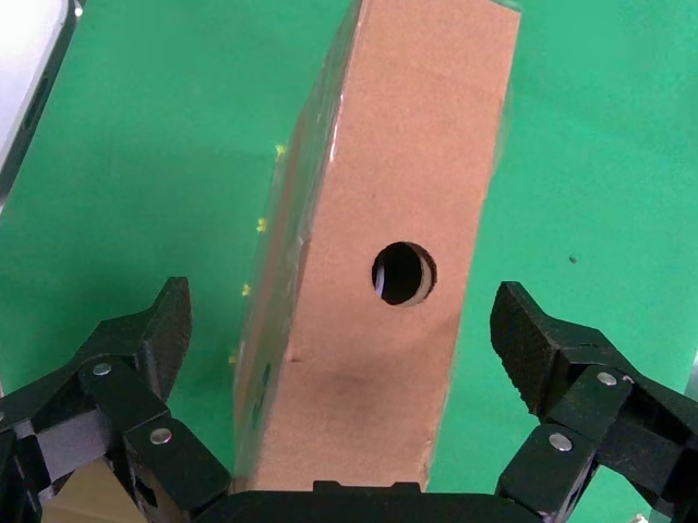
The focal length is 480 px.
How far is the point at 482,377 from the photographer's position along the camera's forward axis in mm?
432

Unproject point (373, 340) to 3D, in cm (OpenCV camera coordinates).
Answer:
(0.7, 2.2, 13.6)

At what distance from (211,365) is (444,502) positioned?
34.1 cm

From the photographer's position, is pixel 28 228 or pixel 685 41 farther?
pixel 685 41

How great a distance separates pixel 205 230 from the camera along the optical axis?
389 millimetres

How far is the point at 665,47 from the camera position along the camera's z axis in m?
0.478

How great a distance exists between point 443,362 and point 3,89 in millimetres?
404

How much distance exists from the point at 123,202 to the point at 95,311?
91mm

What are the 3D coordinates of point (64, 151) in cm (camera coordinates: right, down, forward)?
(-23.1, -8.9, 36.9)

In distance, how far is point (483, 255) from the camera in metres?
0.439

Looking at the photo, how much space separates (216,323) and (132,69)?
22.3 cm

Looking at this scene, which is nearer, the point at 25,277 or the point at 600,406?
the point at 600,406

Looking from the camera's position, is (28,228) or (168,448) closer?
(168,448)

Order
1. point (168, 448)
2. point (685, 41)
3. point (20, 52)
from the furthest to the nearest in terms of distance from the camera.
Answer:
point (685, 41) > point (20, 52) > point (168, 448)

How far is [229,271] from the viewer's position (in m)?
0.390

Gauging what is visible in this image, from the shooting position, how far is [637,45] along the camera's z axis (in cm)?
47.4

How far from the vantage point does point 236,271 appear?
0.391 metres

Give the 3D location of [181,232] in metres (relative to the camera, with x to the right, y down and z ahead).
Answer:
(-0.139, -0.024, 0.384)

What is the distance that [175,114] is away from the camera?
0.391 meters

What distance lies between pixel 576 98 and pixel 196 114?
1.143 feet

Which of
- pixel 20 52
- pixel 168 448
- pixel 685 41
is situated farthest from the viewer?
pixel 685 41

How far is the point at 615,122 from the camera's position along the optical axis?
46.4cm

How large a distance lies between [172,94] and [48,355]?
0.237 meters
